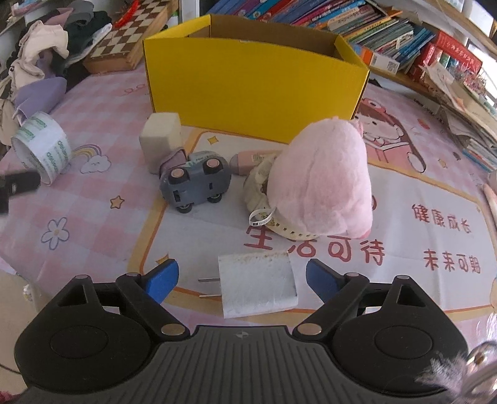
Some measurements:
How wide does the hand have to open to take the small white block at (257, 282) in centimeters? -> ~4.9 centimetres.
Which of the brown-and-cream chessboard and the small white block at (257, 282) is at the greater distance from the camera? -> The brown-and-cream chessboard.
